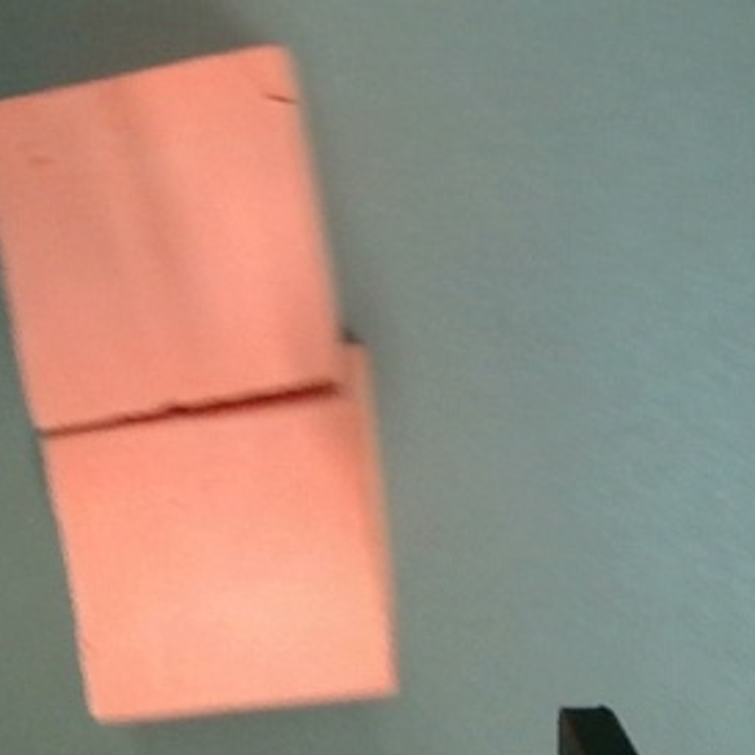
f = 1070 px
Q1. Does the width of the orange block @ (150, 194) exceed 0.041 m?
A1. Yes.

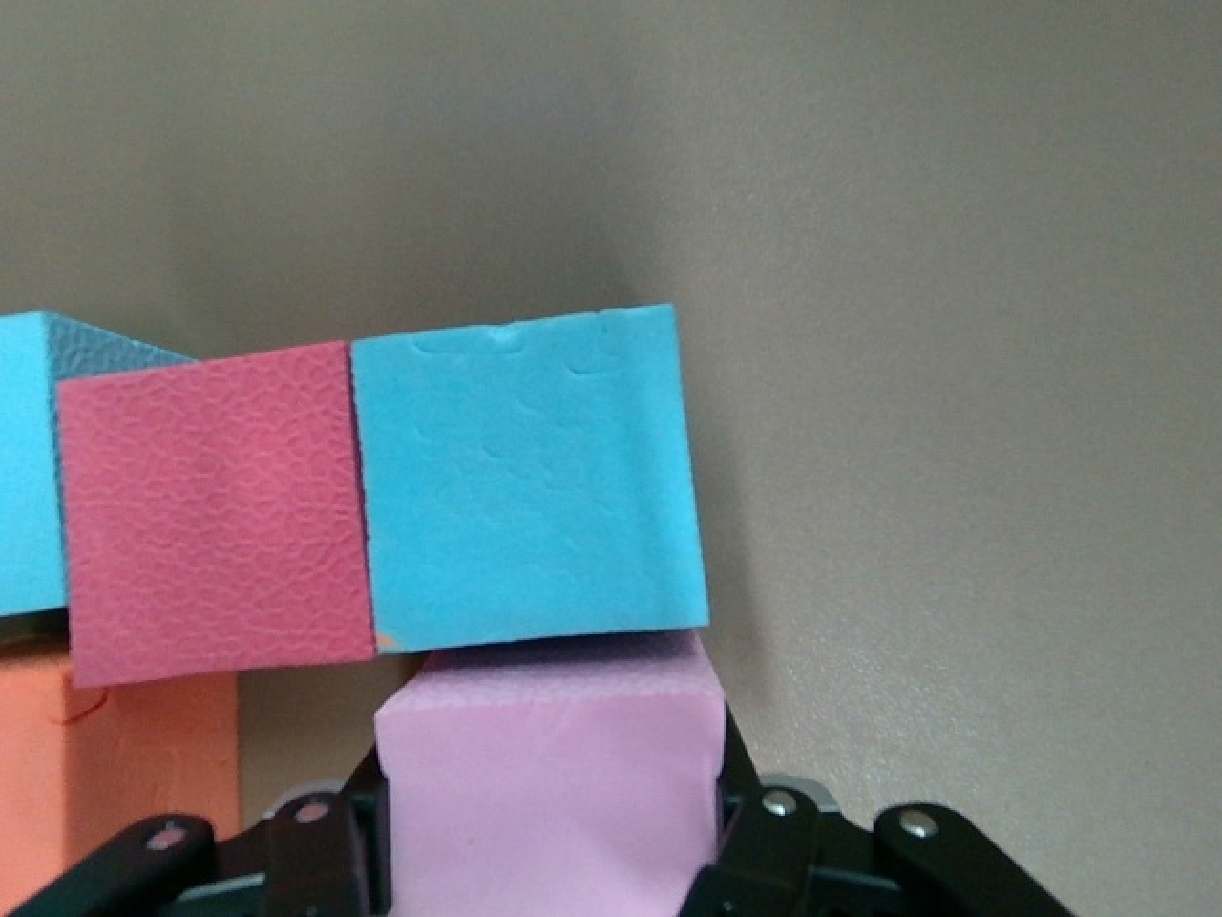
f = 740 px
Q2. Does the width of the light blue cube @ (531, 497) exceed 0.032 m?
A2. Yes.

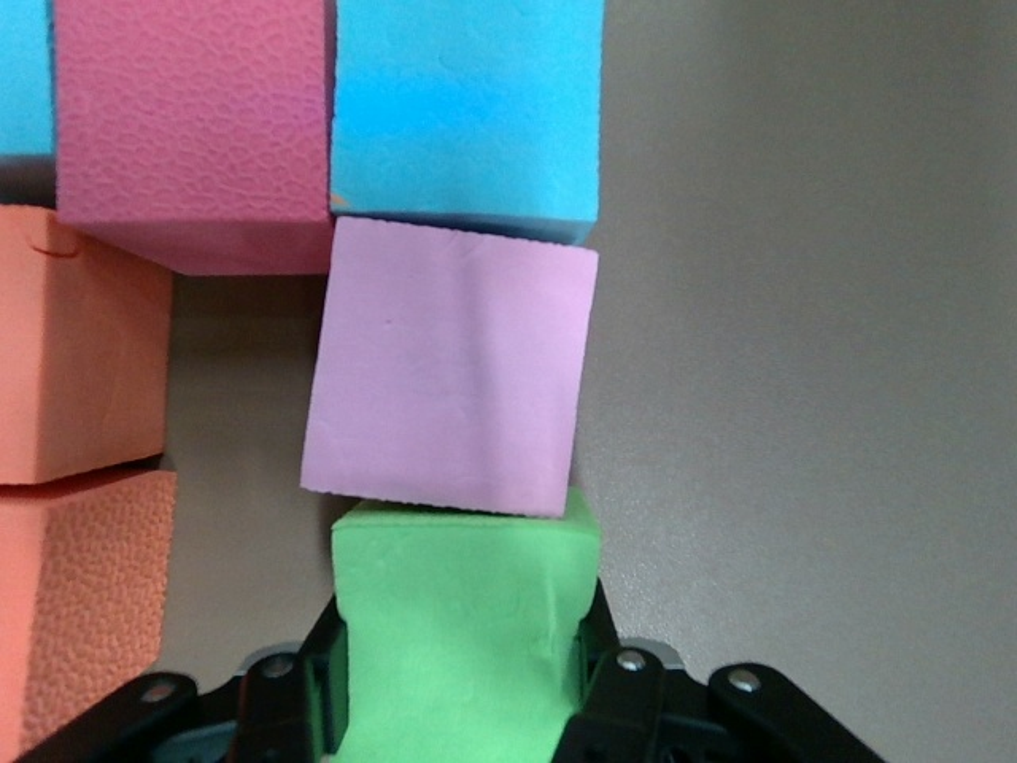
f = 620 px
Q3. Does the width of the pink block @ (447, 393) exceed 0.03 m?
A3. Yes.

